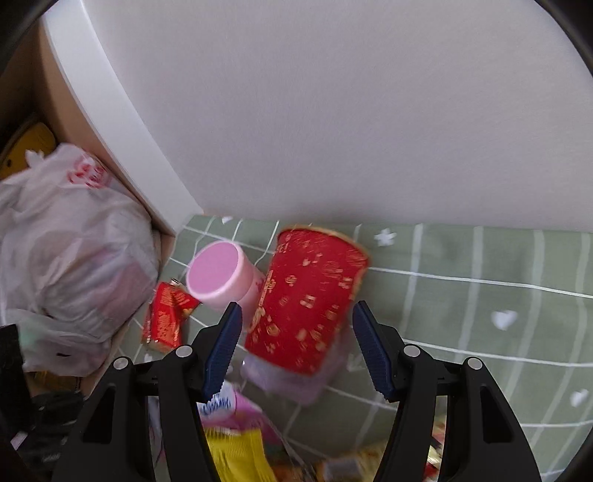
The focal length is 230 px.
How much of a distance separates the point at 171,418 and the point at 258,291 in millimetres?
112

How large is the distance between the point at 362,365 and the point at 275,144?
18.1cm

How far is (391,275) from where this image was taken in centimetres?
16.0

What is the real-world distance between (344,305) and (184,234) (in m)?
0.246

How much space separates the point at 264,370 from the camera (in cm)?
15.5

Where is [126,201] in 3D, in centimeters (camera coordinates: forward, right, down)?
(21.3, -20.1, -5.7)

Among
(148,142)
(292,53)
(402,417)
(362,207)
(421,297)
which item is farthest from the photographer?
(148,142)

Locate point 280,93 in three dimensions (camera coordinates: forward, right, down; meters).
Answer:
(0.134, -0.012, -0.109)

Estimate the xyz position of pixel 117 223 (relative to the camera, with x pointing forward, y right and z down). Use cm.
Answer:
(19.3, -19.4, -2.8)

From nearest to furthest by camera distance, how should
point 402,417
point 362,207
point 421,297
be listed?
point 402,417 < point 421,297 < point 362,207

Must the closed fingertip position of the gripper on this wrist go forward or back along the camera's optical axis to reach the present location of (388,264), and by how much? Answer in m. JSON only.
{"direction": "forward", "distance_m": 0.034}

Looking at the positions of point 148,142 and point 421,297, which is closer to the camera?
point 421,297

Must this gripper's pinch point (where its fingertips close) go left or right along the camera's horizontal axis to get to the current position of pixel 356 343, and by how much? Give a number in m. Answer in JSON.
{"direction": "right", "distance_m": 0.041}

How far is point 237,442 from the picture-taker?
3.52 inches

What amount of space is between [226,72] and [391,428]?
0.275 metres

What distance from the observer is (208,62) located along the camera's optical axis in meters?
0.125

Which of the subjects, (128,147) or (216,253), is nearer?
(216,253)

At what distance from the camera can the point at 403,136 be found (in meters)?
0.122

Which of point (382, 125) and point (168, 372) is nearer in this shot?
point (168, 372)

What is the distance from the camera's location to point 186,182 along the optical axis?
0.903ft

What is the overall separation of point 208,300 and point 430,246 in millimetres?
155

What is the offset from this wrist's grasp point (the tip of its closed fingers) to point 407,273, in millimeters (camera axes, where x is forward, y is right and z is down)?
(24, 80, -19)

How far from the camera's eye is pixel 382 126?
0.123m

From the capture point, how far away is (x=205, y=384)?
62 millimetres

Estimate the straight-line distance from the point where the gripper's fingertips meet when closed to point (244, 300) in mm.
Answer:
40

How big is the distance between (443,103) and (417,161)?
0.153ft

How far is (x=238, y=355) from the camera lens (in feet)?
0.552
